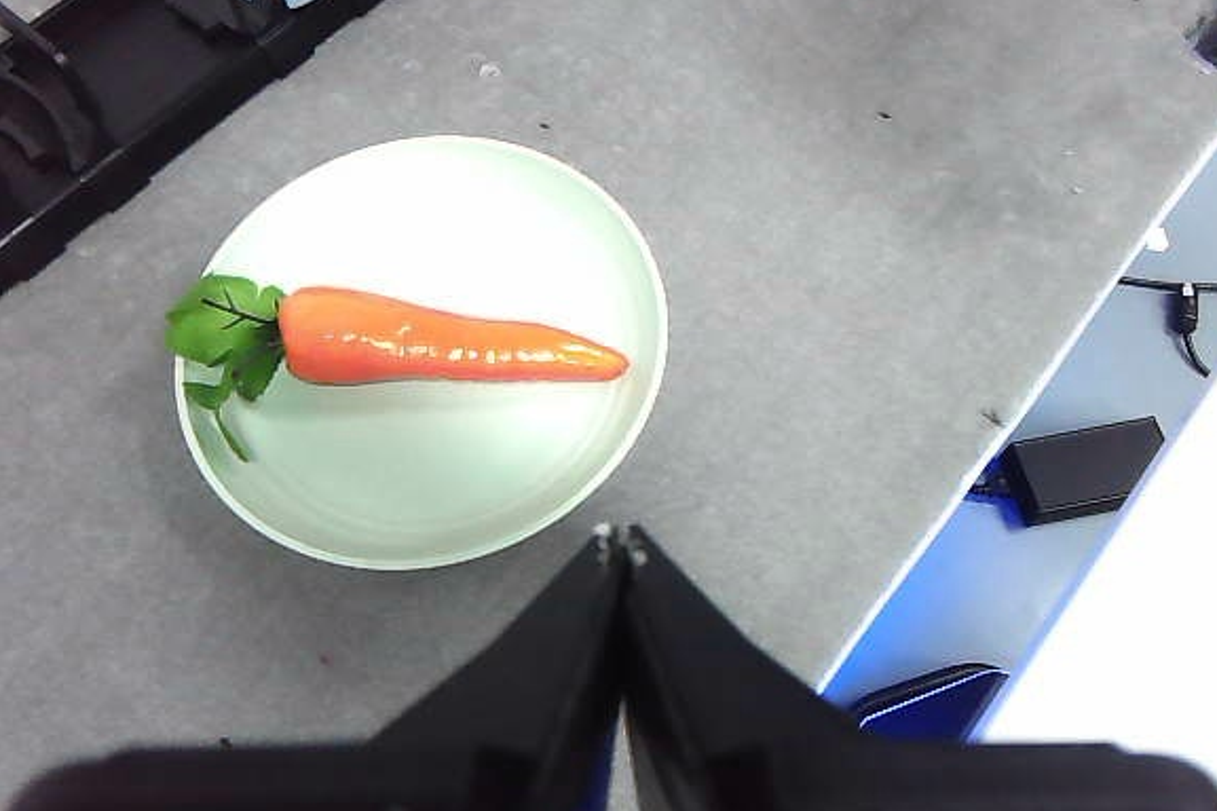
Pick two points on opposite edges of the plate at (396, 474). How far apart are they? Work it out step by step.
Physical size: about 19.3 cm
Edges: (354, 565), (495, 142)
Size in pixels = sqrt((495 - 354)^2 + (565 - 142)^2) = 446 px
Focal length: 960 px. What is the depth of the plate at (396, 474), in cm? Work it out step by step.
Depth = focal length * physical size / size in pixels = 960 * 19.3 / 446 = 41.5 cm
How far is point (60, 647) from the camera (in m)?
0.371
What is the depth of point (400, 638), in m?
0.368
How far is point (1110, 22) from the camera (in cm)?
49.0
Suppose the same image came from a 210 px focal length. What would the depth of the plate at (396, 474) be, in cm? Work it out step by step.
Depth = focal length * physical size / size in pixels = 210 * 19.3 / 446 = 9.1 cm
